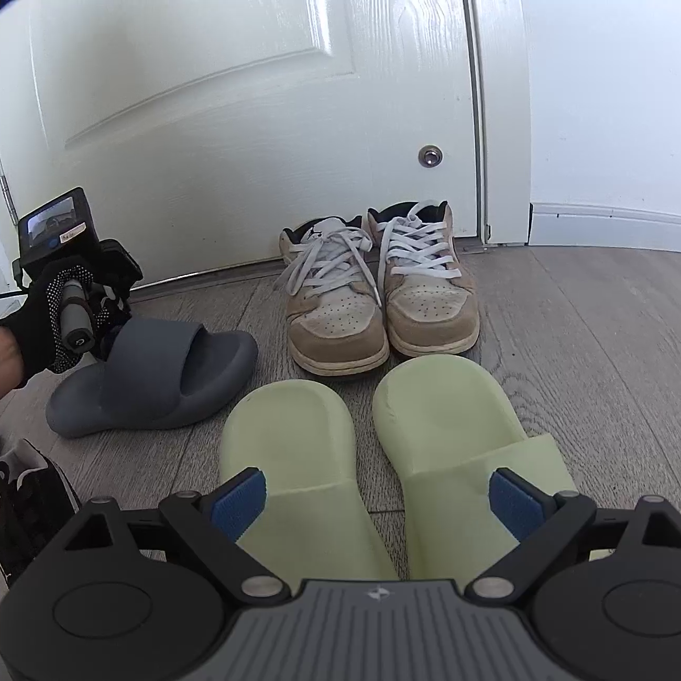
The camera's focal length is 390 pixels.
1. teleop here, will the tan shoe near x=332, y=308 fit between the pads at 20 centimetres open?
Yes.
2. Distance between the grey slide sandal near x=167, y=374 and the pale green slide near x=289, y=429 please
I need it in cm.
About 13.2 centimetres.
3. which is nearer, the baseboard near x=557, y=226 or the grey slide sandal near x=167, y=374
The grey slide sandal.
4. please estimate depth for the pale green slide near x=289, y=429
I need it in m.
About 0.272 metres.
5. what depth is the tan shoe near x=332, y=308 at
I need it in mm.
About 352 millimetres.
